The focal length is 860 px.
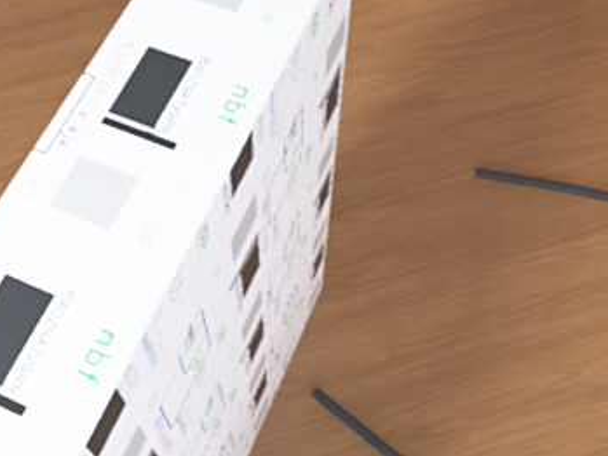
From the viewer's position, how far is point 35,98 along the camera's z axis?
610mm

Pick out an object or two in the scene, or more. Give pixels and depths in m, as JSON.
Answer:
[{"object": "box", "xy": [152, 251], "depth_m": 0.221}]

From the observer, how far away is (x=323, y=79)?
31.0 cm

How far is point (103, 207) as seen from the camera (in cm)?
22.6

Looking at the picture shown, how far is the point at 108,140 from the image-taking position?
23.5cm

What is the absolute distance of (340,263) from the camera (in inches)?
21.99

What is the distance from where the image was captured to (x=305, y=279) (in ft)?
1.521

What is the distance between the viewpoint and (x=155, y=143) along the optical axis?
235 mm

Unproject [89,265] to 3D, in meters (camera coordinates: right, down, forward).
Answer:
(-0.055, 0.010, 0.219)

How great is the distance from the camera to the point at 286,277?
39.8 cm

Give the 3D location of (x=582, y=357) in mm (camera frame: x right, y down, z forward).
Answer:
(166, 77, 536)
